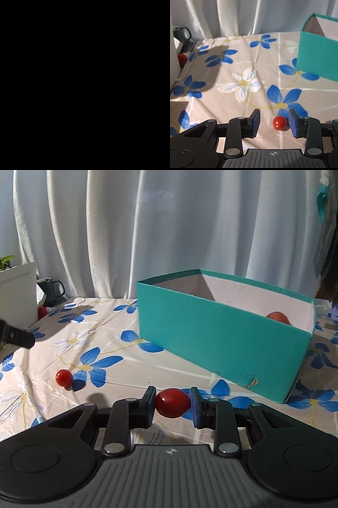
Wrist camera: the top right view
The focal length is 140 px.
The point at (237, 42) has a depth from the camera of 0.48 meters.
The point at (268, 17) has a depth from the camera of 0.47 meters.
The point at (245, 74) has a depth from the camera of 0.35 meters.
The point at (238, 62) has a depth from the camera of 0.38 meters.
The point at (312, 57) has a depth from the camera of 0.30 meters.
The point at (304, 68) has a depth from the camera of 0.34 meters.
